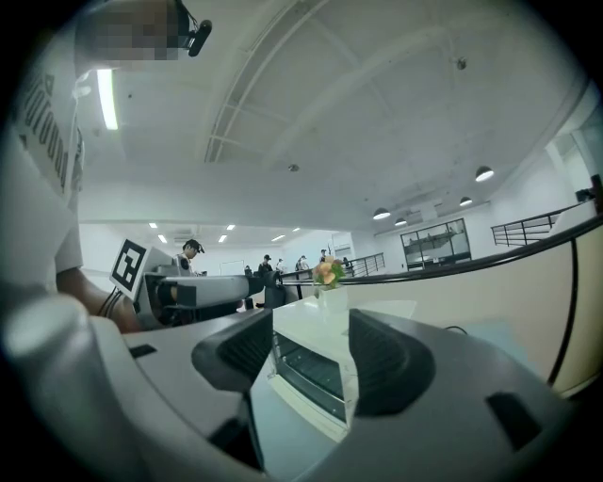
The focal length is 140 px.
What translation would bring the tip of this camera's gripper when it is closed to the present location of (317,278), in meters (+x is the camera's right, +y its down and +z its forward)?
(0.038, 0.053, 0.277)

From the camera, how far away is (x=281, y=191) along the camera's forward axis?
131.47 inches

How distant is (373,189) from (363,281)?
15.075ft

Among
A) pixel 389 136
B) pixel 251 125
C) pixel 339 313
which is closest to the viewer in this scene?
pixel 339 313

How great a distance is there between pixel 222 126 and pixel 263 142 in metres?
0.857

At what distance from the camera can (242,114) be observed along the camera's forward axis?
1737mm

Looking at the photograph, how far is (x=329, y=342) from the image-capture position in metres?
0.218

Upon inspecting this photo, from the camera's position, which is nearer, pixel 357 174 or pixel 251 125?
pixel 251 125

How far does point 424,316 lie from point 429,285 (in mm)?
165

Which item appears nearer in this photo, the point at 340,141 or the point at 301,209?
the point at 340,141

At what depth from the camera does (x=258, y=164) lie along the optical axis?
297.1 cm

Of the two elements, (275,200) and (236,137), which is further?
(275,200)

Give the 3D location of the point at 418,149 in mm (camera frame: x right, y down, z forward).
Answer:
(2899, -2353, 2731)

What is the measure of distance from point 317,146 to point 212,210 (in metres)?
2.507

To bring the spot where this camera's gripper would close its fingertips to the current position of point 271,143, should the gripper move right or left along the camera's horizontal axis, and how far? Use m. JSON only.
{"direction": "left", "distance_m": 0.692}

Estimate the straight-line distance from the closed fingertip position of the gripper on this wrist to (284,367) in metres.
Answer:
0.511

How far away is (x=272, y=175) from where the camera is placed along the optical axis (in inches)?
126.92

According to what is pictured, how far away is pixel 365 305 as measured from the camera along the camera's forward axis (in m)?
0.359

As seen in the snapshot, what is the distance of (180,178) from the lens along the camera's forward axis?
1.991 m

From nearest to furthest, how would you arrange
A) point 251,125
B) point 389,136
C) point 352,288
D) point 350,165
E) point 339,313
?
point 339,313
point 352,288
point 251,125
point 389,136
point 350,165

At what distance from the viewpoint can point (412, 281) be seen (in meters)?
0.599

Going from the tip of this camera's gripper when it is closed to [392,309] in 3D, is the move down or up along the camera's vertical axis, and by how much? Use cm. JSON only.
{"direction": "down", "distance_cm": 11.7}

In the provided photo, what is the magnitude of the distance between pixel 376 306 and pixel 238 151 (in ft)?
10.851

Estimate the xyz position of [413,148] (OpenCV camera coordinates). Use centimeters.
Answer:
(270.9, -234.1, 274.0)

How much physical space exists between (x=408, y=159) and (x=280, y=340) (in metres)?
4.745

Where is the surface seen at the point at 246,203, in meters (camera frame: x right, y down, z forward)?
(-1.271, -0.759, 2.801)

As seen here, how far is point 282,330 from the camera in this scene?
0.306 meters
